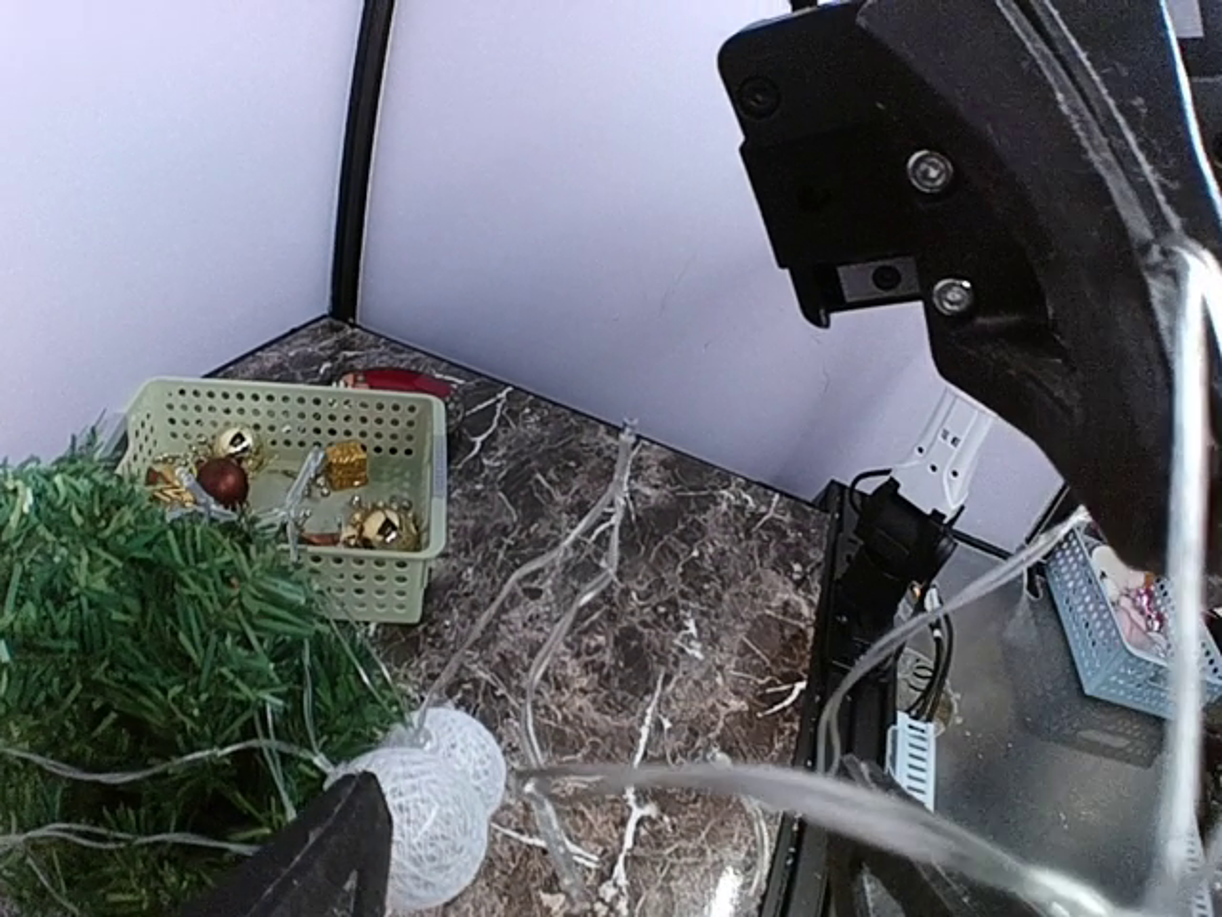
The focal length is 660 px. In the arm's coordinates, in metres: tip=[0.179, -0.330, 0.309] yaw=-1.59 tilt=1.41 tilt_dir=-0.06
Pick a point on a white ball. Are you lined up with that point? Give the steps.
White ball: at (440, 816)
Going straight down, the gripper lands: below the image
Offset right in the image ≈ -0.029 m
Offset up in the image ≈ 0.031 m
Image right, in the arm's axes = (cos(yaw), sin(yaw)) = (cos(-1.59), sin(-1.59)) = (-0.019, -1.000)
Image up, in the arm's axes = (-sin(yaw), cos(yaw)) = (1.000, -0.019)
Move = offset right · image right + offset up · image up = -0.029 · (-0.019, -1.000) + 0.031 · (1.000, -0.019) = (0.032, 0.028) m
Target = tip + move = (0.179, -0.330) + (0.032, 0.028) = (0.211, -0.302) m
Distance to move = √(0.032² + 0.028²) = 0.043 m
Lined up (within 0.02 m)? 0.043 ≥ 0.02, so no
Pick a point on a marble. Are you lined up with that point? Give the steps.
Marble: at (680, 667)
Going straight down, the gripper lands: below the image
Offset right in the image ≈ 0.131 m
Offset up in the image ≈ 0.282 m
Image right, in the arm's axes = (cos(yaw), sin(yaw)) = (cos(-1.59), sin(-1.59)) = (-0.019, -1.000)
Image up, in the arm's axes = (-sin(yaw), cos(yaw)) = (1.000, -0.019)
Move = offset right · image right + offset up · image up = 0.131 · (-0.019, -1.000) + 0.282 · (1.000, -0.019) = (0.280, -0.136) m
Target = tip + move = (0.179, -0.330) + (0.280, -0.136) = (0.459, -0.466) m
Distance to move = √(0.280² + (-0.136)²) = 0.311 m
Lined up (within 0.02 m)? 0.311 ≥ 0.02, so no
